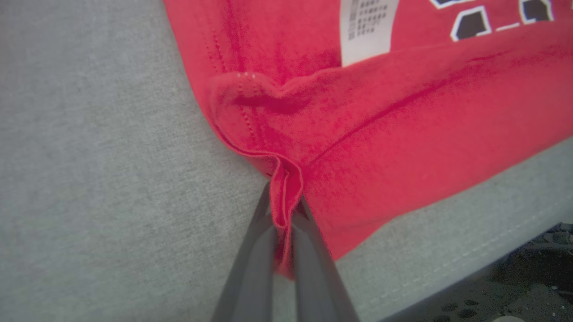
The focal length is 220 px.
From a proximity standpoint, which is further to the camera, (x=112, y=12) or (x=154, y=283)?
(x=112, y=12)

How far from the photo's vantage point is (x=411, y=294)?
0.104 metres

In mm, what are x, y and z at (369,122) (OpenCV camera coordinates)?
(42, -17, 110)

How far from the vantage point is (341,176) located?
0.337 feet

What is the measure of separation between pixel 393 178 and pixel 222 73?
3.77 inches

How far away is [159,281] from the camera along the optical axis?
0.303 feet

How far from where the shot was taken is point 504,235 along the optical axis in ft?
0.365

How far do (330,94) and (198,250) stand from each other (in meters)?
0.093

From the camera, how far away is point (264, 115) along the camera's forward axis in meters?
0.104

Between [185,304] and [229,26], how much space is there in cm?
13.1

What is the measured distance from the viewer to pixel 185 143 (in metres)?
0.100

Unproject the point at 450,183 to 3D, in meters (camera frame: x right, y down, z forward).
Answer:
(0.083, 0.013, 0.110)

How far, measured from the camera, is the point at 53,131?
9.7 cm

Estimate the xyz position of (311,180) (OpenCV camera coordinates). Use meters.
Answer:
(0.012, 0.011, 0.100)

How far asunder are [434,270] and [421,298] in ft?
0.047

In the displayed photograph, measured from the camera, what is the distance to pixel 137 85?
0.339 feet

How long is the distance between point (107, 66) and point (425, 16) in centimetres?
17.0

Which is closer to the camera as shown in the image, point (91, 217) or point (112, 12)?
point (91, 217)

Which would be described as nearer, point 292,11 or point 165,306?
point 165,306

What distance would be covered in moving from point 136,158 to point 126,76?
0.041 meters

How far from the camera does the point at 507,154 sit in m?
0.114
